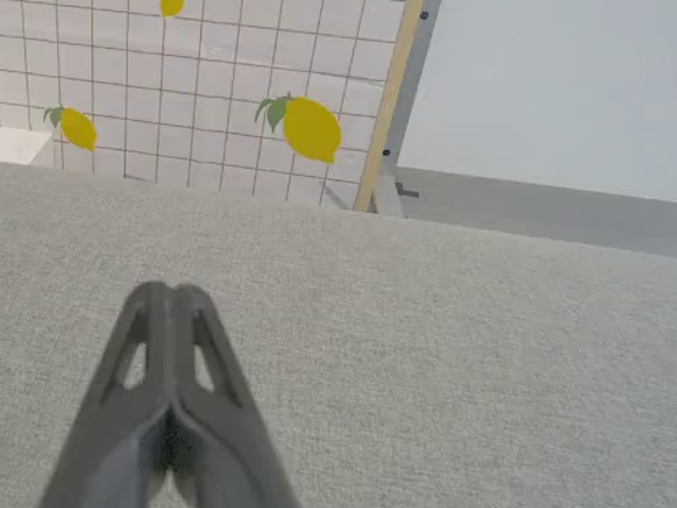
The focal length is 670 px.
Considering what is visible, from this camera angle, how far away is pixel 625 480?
31.1cm

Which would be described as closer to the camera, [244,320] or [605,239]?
[244,320]

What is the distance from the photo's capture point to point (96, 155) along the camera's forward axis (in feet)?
3.14

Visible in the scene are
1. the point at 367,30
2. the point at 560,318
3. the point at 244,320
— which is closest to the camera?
the point at 244,320

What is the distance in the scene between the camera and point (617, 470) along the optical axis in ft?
1.03

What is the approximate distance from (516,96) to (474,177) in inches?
5.70

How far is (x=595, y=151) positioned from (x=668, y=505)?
3.087ft

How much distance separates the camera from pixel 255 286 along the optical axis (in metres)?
0.36

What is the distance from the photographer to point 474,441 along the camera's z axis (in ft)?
1.01

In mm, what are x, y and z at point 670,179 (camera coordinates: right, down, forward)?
(496, -117, 1207)

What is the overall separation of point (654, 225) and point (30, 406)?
117.4 cm

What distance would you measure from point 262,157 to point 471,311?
24.76 inches

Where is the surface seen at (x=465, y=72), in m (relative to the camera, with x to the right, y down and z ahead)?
(0.182, -0.271, 1.092)

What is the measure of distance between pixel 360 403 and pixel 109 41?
0.73 m

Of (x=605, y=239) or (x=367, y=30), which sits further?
(x=605, y=239)

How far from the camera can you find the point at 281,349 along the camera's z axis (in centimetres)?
32.7

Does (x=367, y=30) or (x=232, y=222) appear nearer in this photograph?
(x=232, y=222)

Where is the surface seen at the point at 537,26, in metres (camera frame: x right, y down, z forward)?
(0.272, -0.323, 1.057)

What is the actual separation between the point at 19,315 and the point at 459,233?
28.9 cm

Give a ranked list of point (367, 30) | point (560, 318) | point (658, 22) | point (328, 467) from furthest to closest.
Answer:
point (658, 22), point (367, 30), point (560, 318), point (328, 467)

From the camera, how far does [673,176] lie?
120.4 cm

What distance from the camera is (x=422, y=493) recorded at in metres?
0.28

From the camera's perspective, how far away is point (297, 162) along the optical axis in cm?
97.7
